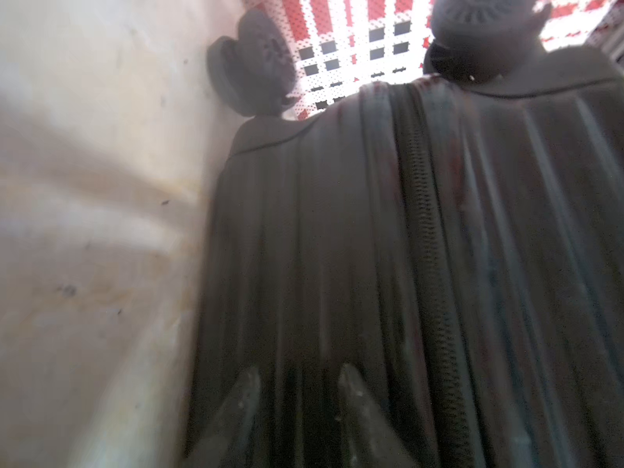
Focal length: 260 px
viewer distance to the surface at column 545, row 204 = 9.7 cm
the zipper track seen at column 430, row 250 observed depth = 9.9 cm
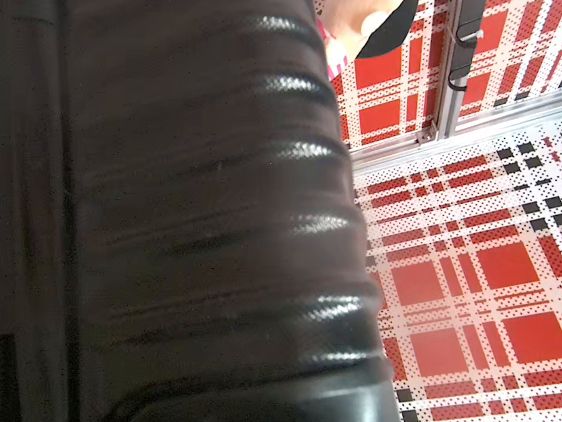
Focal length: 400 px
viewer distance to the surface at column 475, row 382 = 67.7 cm
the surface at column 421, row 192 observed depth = 83.0 cm
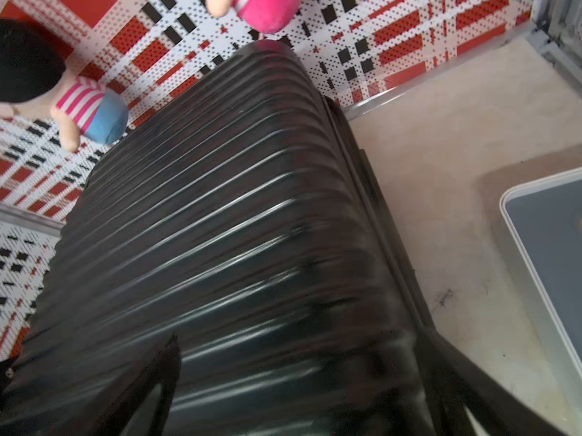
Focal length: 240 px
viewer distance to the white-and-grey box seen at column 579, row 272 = 18.7 cm
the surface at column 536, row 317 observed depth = 21.2 cm
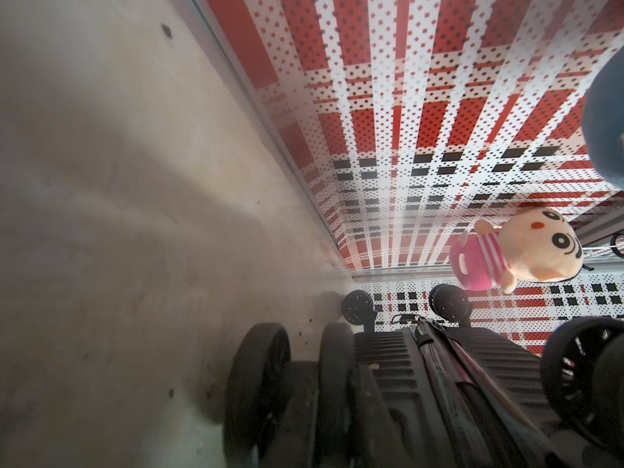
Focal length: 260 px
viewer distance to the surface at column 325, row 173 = 34.0 cm
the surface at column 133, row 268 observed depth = 7.8 cm
